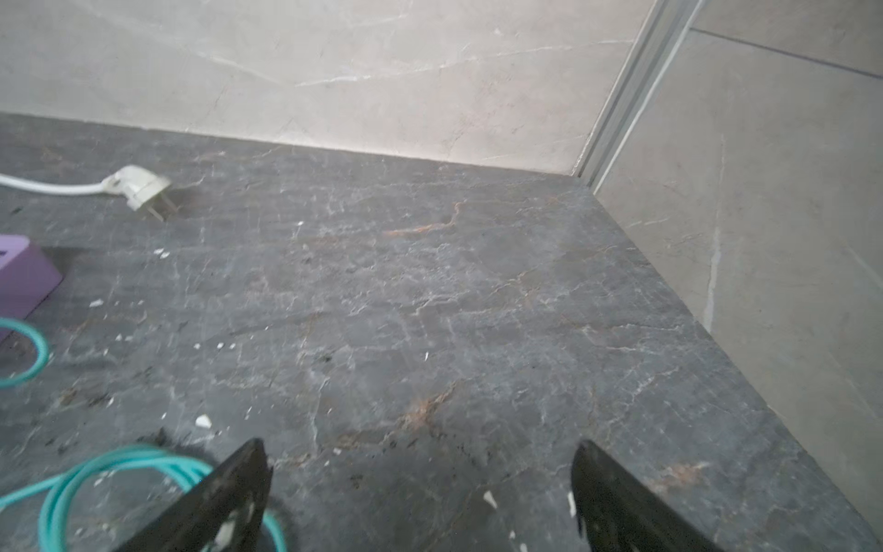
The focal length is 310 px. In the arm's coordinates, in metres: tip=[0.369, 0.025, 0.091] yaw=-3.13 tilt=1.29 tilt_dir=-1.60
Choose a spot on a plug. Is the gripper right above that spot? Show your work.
Plug: at (133, 182)
Spot straight below the gripper: (394, 520)
Gap right in the image ≈ -0.227 m
Gap up in the image ≈ 0.197 m
Image right, in the arm's axes = (cos(yaw), sin(yaw)) = (cos(-3.13), sin(-3.13)) = (-1.000, -0.012)
Image up, in the arm's axes = (-sin(yaw), cos(yaw)) = (0.012, -1.000)
Move = gap right × image right + gap up × image up = -0.227 × (-1.000, -0.012) + 0.197 × (0.012, -1.000) = (0.229, -0.194) m
New position = tip + move = (0.369, 0.025) + (0.229, -0.194) = (0.598, -0.169) m
Distance to move = √(0.229² + (-0.194)²) = 0.300 m
Lined up (within 0.02 m)? 0.300 ≥ 0.02, so no
